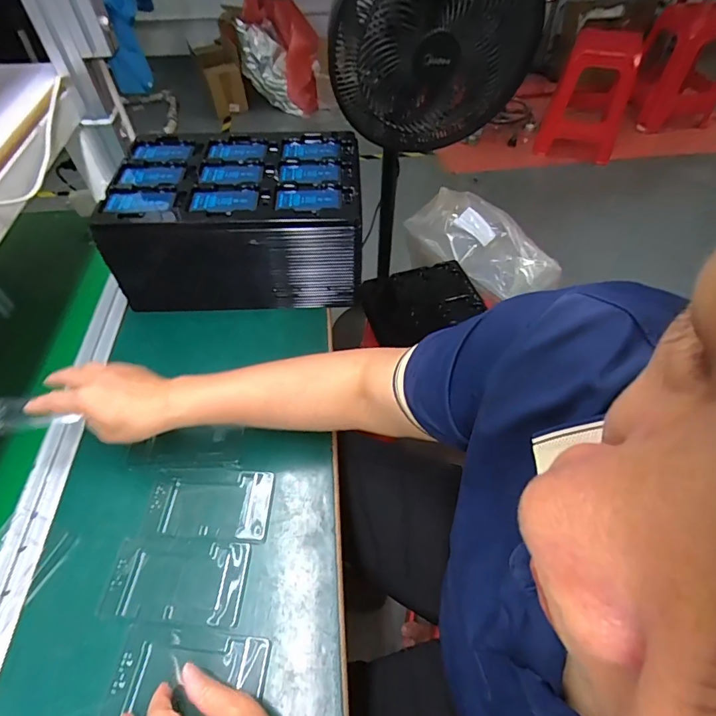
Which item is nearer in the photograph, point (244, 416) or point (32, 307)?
point (244, 416)

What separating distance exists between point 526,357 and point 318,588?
309 mm

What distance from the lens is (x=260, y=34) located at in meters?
2.362

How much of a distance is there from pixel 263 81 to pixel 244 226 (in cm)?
244.3

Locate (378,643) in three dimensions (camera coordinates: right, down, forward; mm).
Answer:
(43, 603, 927)

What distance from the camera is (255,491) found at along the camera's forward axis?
475 millimetres

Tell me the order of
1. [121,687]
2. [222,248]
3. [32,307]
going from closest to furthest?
[121,687] < [222,248] < [32,307]

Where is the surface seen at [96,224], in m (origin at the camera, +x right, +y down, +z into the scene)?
(-0.317, -0.162, 0.534)

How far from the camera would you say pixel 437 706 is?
46.5 centimetres

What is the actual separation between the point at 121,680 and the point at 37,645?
0.300 ft

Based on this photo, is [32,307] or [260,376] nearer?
[260,376]

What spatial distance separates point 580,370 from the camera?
0.235m

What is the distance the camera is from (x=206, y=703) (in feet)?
1.093

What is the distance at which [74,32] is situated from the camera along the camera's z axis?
55.6cm

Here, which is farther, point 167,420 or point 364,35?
point 364,35

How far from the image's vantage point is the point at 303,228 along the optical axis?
1.768 ft

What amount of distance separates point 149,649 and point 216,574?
0.251ft

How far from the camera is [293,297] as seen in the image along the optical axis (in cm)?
63.0

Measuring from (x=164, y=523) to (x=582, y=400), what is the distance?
1.350 feet

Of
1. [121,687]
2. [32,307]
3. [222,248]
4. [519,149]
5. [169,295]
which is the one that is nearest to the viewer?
[121,687]

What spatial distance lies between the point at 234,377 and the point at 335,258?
0.733ft

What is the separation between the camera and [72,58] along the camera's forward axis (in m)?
0.581

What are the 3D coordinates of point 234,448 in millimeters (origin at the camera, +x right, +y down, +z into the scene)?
(-142, 105, 507)
